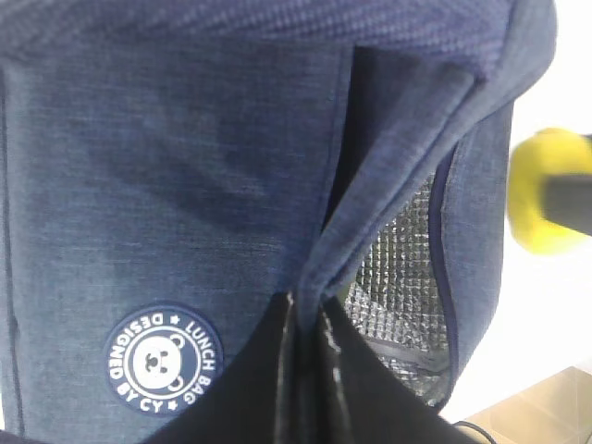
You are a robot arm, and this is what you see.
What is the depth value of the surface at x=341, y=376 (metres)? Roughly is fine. Roughly 0.08 metres.
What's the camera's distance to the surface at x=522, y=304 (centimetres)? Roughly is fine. Somewhere near 43 centimetres.
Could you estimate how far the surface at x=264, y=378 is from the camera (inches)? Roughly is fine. Close to 3 inches.
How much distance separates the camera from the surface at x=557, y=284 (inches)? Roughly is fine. It's 17 inches away.
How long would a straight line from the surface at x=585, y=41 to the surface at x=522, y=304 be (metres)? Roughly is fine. approx 0.24 metres
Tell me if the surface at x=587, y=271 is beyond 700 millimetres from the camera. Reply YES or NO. NO
